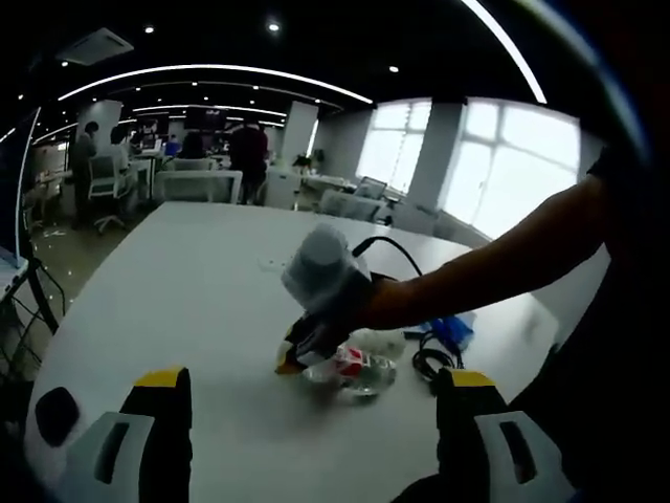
Of pixel <185, 199> and pixel <139, 200>, the one farther from the camera is pixel <139, 200>.
In terms of distance to the camera, between pixel <330, 406> and pixel <342, 131> the larger belongs to pixel <342, 131>.
From the look of it, pixel <389, 113> is 3.69 metres from the camera.
Out of pixel <225, 200> and pixel <465, 216>, closest to the camera is pixel <225, 200>.
